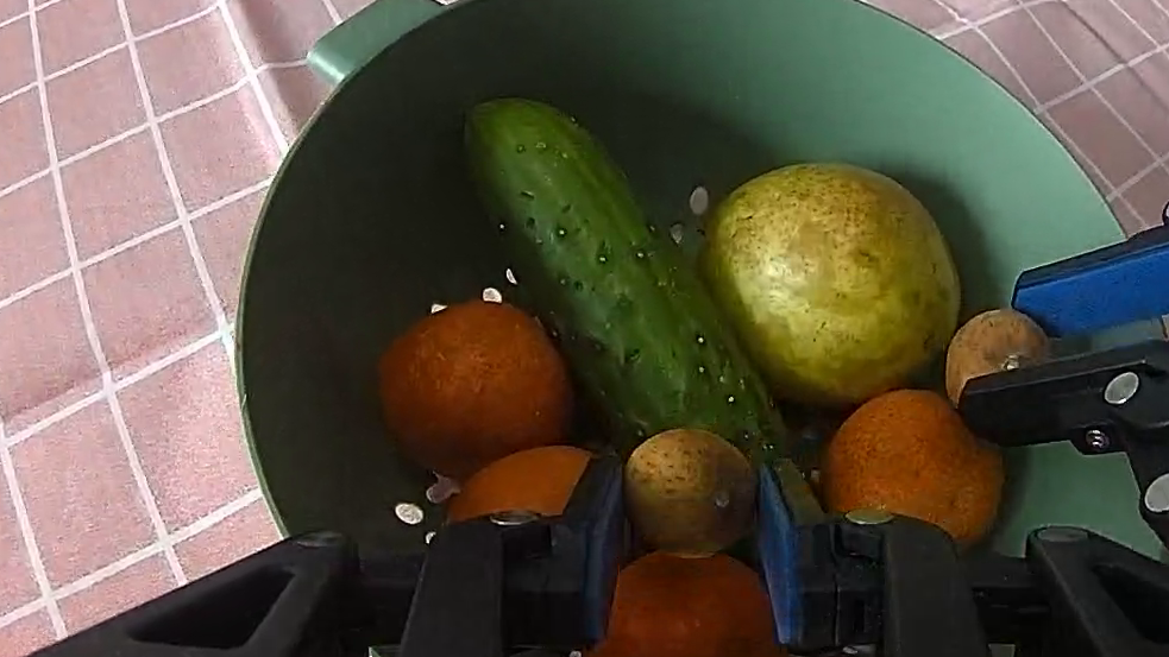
**Question:** If the picture loses rows of pixels from its bottom, does the yellow fruit @ (837, 284) outlast the round green plastic colander?
A: yes
B: no
**Answer:** B

**Question:** Sweeping upward from the bottom border of the picture, would the round green plastic colander be reached before the yellow fruit @ (837, 284)?
A: no
B: yes
**Answer:** A

**Question:** If a crop mistakenly cut the yellow fruit @ (837, 284) out of the photo, which half was removed, left or right?
A: right
B: left
**Answer:** A

